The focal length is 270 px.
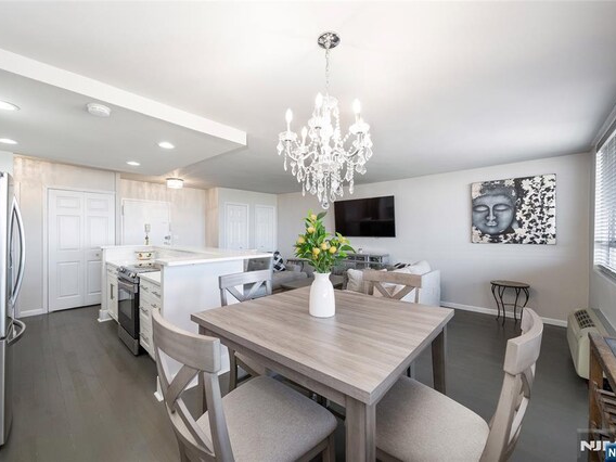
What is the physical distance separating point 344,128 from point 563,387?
9.74 ft

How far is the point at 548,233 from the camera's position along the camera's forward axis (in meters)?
3.83

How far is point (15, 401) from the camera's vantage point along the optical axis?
1.94m

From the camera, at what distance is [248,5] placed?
1.24 m

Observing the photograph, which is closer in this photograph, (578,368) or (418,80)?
(418,80)

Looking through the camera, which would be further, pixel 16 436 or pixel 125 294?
pixel 125 294

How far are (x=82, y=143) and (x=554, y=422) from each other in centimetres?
475

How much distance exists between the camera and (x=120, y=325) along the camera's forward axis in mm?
3016

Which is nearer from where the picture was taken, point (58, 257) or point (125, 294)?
point (125, 294)

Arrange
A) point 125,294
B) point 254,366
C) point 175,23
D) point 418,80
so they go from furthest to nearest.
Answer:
point 125,294
point 418,80
point 254,366
point 175,23

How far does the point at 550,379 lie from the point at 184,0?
3.75m

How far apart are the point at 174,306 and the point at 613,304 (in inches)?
151

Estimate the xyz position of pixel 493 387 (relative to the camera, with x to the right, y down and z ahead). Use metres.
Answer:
(1.52, 1.29, 2.25)

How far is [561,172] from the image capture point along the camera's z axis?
12.3ft

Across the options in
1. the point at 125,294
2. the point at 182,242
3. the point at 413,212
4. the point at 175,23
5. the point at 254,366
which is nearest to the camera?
the point at 175,23

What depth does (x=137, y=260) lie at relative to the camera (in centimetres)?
393

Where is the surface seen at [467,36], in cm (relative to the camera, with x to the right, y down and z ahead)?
(86, -106, 148)

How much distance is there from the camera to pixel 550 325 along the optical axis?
380 centimetres

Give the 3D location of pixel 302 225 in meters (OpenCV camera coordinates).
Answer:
(-0.17, -0.15, 6.71)

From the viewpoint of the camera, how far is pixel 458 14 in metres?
1.33

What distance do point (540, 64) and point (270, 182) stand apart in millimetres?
4550

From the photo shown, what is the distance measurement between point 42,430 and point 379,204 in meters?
5.24

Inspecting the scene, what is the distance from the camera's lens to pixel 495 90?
2054 mm
